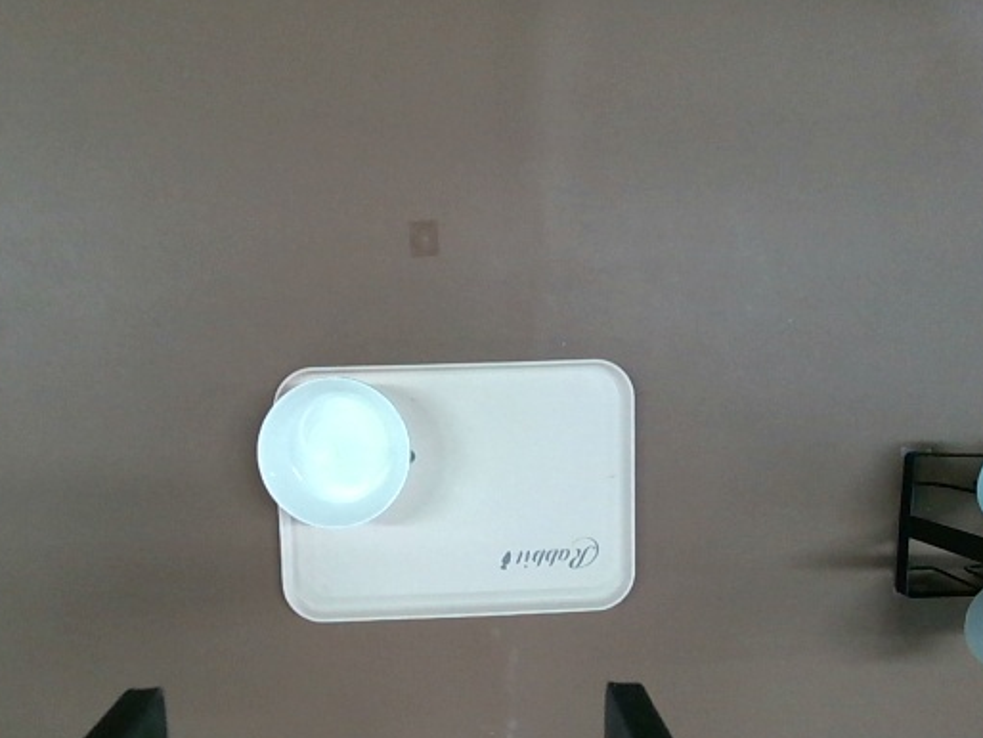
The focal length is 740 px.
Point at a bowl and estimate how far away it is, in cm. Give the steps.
Position in the image: (335, 438)
Edge pixels: (259, 452), (408, 452)
Span in the image = 408 - 259 = 149 px
True span ≈ 11.8 cm
Distance = focal length × true span / span in the image = 740 × 11.8 / 149 = 58.6 cm
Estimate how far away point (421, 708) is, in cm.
65.8
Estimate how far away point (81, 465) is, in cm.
62.8
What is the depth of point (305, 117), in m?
0.609
